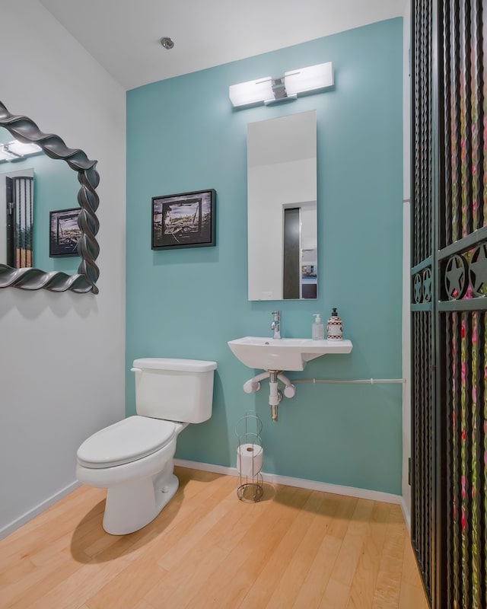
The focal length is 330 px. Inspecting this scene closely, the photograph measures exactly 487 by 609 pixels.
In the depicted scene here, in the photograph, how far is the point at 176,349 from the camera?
7.32 ft

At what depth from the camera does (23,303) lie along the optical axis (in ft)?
5.49

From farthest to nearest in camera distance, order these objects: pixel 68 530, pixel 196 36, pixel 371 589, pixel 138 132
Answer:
pixel 138 132 → pixel 196 36 → pixel 68 530 → pixel 371 589

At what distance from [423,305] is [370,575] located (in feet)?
3.57

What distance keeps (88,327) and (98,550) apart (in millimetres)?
1168

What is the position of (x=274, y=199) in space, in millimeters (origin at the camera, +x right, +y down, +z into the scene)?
(184, -626, 1990)

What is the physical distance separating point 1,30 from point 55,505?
2.40 metres

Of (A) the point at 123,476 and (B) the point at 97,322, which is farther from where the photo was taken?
(B) the point at 97,322

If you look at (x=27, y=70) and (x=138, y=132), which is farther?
(x=138, y=132)

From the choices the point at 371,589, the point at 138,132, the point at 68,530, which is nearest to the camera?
the point at 371,589

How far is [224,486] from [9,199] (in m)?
1.92

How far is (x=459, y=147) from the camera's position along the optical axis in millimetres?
870

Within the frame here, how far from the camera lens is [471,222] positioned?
794 mm

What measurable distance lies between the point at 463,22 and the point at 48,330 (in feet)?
6.73

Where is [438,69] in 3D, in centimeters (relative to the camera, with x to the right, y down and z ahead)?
(59, -71, 100)

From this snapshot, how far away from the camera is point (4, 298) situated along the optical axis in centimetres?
158

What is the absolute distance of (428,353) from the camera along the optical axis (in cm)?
116

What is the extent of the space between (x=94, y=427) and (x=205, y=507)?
2.83ft

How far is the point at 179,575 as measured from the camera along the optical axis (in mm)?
1328

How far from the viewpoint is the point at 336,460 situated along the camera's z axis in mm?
1890

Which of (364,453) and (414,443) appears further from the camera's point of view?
(364,453)

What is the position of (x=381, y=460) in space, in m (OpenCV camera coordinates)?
(0.75, 0.85, 1.82)

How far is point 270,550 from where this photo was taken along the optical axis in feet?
4.80
